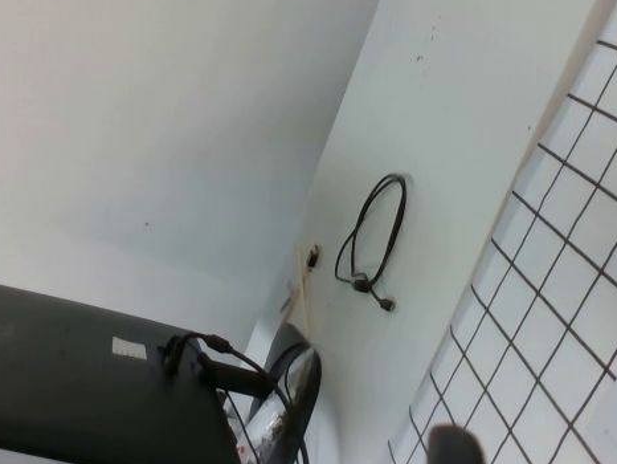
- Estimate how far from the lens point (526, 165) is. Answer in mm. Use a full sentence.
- The distance between the lens and point (526, 165) is 621 mm.
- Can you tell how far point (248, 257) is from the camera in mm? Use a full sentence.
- From where the picture was taken, point (248, 257) is about 1324 mm away.
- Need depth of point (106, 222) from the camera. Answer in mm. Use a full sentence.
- The distance from the camera to point (106, 222) is 1259 mm.
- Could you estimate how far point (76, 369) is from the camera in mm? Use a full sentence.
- The range from the camera to point (76, 369) is 784 mm.
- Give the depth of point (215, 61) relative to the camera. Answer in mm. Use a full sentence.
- Point (215, 61) lies at roughly 1198 mm from the camera.
